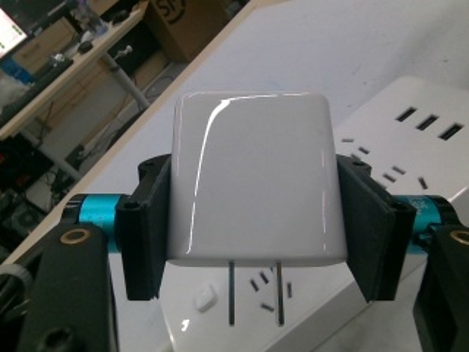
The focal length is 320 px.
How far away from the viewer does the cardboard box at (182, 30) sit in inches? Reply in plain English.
96.7 inches.
